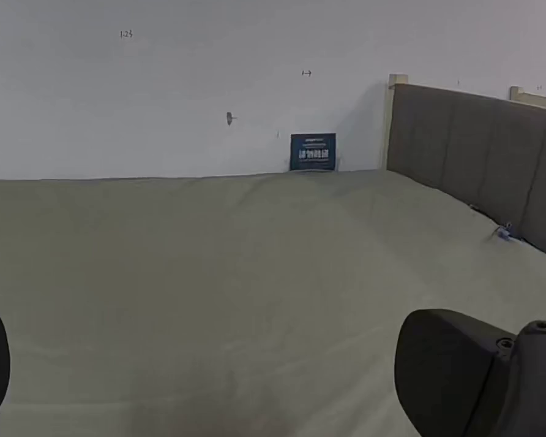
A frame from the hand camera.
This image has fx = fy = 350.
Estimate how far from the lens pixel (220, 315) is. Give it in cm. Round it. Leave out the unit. 51
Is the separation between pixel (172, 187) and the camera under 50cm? No
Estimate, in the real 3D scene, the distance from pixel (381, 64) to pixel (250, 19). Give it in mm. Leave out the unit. 529
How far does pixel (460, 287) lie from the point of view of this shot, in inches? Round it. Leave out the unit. 22
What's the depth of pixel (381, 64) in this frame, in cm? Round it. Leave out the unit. 119
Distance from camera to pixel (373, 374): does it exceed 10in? Yes
